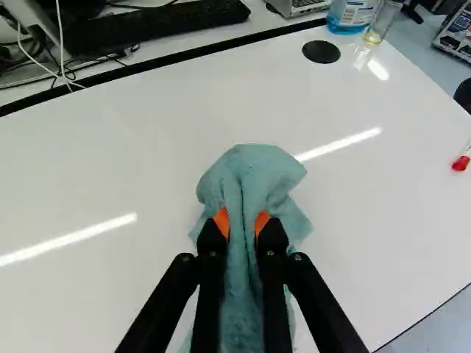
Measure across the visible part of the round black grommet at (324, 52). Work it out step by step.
True size ≈ 9.0 cm
Opposite edges: (302, 52), (339, 52)
Size in pixels = 339 - 302 = 37 px
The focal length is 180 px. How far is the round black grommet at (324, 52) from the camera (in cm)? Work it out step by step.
Distance from the camera = focal length * true size / size in pixels = 180 * 9.0 / 37 = 43.8 cm
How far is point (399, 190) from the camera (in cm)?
28.1
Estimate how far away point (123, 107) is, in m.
0.35
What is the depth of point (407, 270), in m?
0.24
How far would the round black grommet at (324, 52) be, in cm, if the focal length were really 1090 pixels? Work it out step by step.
Distance from the camera = focal length * true size / size in pixels = 1090 * 9.0 / 37 = 265.1 cm
